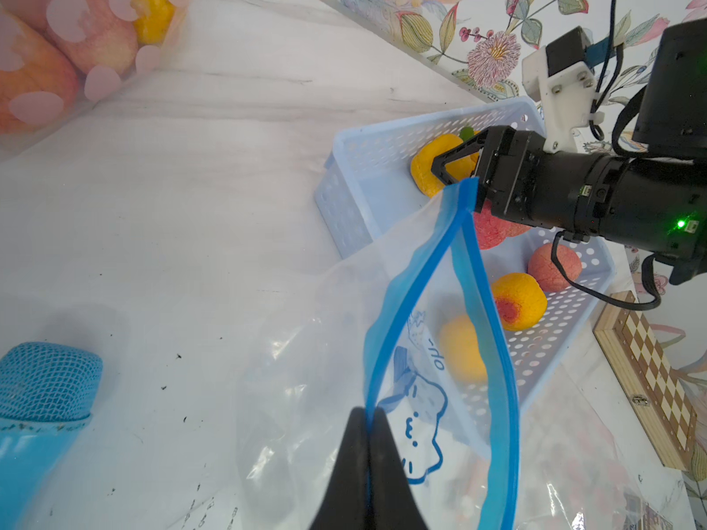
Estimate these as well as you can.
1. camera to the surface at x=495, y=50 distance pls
approximately 45.7 centimetres
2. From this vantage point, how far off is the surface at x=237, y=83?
approximately 28.3 centimetres
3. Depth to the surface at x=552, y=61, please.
approximately 22.2 centimetres
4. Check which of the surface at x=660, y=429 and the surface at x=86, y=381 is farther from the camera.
the surface at x=660, y=429
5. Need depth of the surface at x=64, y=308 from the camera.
approximately 19.4 centimetres
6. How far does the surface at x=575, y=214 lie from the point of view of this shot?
approximately 20.5 centimetres
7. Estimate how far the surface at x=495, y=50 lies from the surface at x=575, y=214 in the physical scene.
approximately 38.8 centimetres
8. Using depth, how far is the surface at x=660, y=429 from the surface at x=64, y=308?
approximately 74.1 centimetres
